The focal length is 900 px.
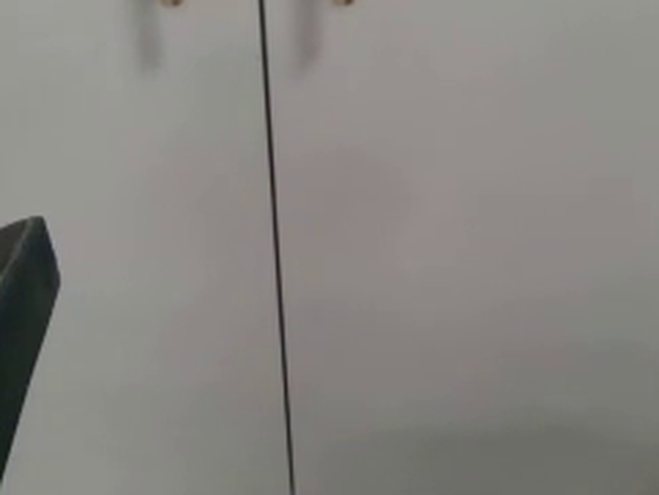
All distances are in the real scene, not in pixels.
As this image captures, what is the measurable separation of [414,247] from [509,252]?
0.177ft

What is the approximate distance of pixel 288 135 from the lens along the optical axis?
43.9 cm

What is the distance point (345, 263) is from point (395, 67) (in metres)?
0.122

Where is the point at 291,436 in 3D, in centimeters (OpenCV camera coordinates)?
(-2.6, 12.5, 58.6)

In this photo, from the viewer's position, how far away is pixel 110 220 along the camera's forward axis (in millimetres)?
469

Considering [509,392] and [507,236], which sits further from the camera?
[509,392]

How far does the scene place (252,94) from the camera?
0.425 m

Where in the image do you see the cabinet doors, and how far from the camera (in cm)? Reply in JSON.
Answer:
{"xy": [269, 190], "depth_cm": 46.0}

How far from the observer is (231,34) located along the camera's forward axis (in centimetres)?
40.5

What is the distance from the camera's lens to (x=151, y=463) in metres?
0.601

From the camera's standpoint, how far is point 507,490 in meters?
0.638

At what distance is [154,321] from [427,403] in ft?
0.603

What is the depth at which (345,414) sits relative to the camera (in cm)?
57.4

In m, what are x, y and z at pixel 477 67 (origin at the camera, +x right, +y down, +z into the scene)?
(0.069, -0.084, 0.421)

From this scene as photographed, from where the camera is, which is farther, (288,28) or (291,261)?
(291,261)

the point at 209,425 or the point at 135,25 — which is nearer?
the point at 135,25

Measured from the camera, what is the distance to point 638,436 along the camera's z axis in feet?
1.990

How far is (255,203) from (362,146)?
0.065 metres
